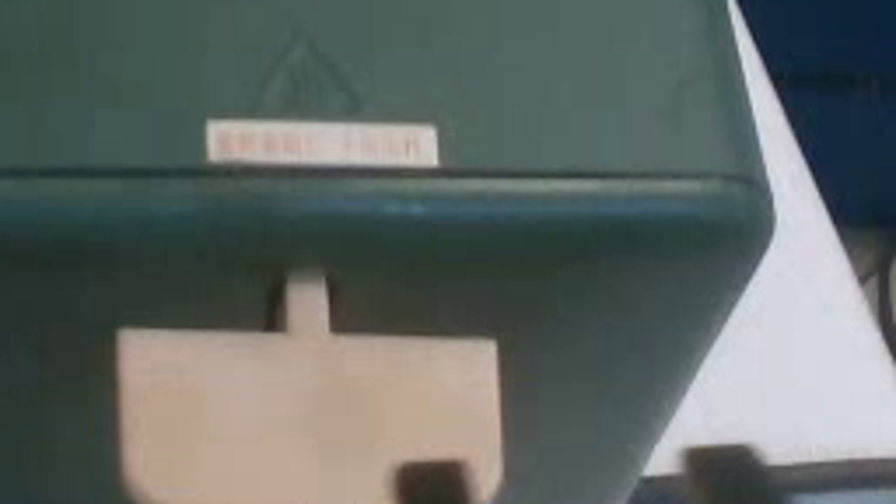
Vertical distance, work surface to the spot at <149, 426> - 14.0 centimetres
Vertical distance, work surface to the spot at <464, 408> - 13.9 centimetres
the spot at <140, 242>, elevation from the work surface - 14.8 centimetres
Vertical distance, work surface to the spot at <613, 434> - 9.4 centimetres
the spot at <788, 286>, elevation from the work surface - 0.0 centimetres
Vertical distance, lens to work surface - 37.5 centimetres
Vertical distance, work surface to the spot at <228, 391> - 14.0 centimetres
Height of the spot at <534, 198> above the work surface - 15.2 centimetres
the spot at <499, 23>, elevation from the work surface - 15.5 centimetres
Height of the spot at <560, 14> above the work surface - 15.5 centimetres
